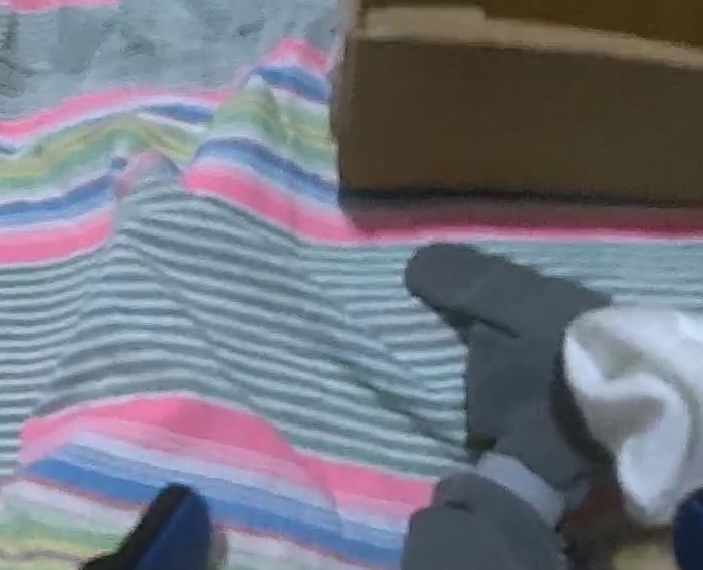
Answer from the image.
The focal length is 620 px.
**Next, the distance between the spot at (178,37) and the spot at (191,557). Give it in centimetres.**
25.0 centimeters

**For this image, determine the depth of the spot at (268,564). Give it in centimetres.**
12.9 centimeters

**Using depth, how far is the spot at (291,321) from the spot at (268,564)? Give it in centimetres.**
6.8 centimeters

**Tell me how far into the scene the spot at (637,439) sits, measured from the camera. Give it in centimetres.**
11.9 centimeters

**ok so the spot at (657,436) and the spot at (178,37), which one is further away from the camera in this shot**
The spot at (178,37)

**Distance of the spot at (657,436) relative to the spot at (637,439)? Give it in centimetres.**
0.5 centimeters

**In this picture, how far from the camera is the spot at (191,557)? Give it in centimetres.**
10.4 centimeters

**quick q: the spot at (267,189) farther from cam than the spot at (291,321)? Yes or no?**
Yes

